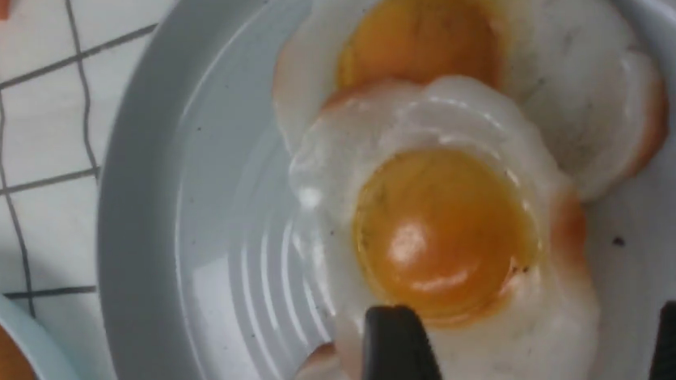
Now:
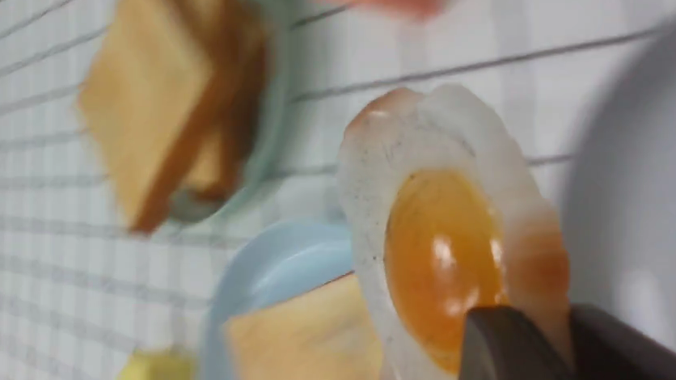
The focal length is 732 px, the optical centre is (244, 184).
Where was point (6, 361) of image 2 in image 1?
out of view
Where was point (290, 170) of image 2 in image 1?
out of view
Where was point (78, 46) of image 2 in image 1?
out of view
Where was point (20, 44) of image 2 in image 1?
out of view
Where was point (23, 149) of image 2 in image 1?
out of view
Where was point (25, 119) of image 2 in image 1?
out of view
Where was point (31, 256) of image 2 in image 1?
out of view
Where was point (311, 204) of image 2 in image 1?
out of view
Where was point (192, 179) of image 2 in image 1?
out of view
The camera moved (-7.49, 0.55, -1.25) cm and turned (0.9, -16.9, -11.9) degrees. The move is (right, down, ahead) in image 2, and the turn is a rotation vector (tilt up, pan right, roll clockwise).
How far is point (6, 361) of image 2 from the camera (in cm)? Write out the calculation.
Same point in image 1: out of view, so can't triangulate
Estimated depth ≈ 69.4 cm
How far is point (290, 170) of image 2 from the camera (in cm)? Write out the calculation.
Same point in image 1: out of view, so can't triangulate
Estimated depth ≈ 37.0 cm
